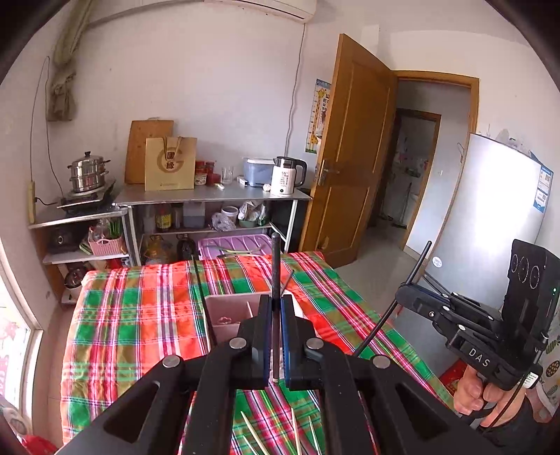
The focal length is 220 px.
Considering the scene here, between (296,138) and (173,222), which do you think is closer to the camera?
(173,222)

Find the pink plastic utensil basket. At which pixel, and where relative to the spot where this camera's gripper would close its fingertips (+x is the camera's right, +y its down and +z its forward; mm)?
(227, 315), offset (-83, 82, 209)

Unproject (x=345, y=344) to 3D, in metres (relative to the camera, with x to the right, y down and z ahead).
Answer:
(0.152, 0.222, 0.428)

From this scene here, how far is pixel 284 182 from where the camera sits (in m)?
1.259

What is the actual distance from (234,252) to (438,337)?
134.6 centimetres

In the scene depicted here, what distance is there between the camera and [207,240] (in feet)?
4.886

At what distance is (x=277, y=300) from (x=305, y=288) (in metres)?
0.492

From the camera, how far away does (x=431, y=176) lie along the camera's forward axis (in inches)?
84.82

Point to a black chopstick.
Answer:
(275, 265)

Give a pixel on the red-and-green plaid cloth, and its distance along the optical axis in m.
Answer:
(140, 315), 0.398 m

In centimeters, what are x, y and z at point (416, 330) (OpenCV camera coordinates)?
(79.0, 48.8, 96.8)

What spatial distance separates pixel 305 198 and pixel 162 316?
1136mm

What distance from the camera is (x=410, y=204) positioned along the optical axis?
3.420m

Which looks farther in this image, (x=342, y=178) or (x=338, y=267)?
(x=338, y=267)

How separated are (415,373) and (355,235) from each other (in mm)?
1694

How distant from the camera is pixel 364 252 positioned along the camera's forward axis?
2437 mm

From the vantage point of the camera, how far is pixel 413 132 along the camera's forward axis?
2.551 metres

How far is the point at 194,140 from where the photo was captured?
1078 mm

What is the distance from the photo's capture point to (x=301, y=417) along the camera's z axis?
0.275 m

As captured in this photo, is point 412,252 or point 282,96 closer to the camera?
point 282,96
